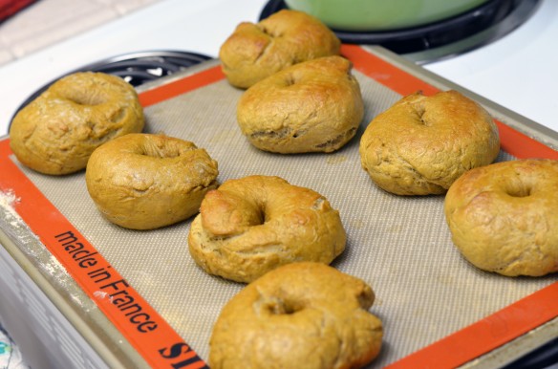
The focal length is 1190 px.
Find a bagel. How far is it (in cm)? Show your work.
Location: (263, 227)
Edges: (188, 235), (339, 222)
Span in pixels = sqrt((339 - 188)^2 + (235 - 222)^2) = 152 px
Physical span ≈ 9.6 cm
Depth = focal length * physical span / span in pixels = 1190 * 9.6 / 152 = 75.2 cm
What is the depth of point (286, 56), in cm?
92.2
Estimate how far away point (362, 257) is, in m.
0.77
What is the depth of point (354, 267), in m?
0.76
